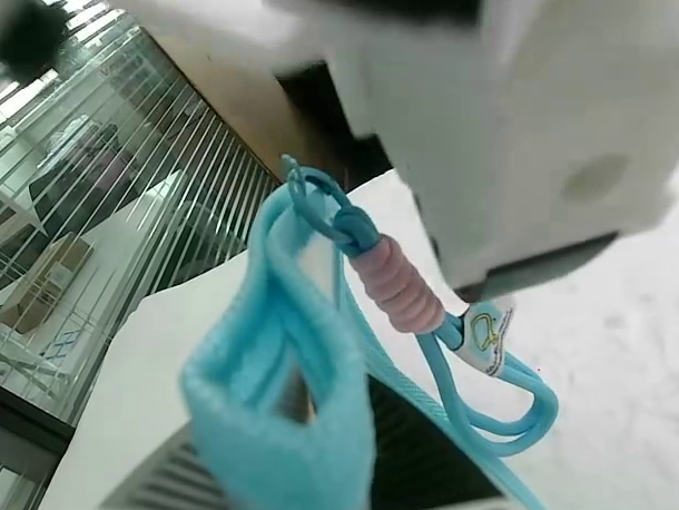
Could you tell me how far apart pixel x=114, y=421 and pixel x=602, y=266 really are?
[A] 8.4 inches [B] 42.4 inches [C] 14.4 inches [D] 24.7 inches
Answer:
C
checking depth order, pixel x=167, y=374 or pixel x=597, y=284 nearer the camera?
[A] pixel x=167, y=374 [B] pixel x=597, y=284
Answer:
B
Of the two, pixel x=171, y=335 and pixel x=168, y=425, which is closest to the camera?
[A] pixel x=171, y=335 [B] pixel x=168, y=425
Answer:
B
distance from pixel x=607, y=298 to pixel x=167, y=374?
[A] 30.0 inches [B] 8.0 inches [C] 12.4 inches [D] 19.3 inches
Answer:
C
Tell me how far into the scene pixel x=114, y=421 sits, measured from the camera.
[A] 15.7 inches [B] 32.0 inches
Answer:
A
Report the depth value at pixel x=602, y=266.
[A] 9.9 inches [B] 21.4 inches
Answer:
A
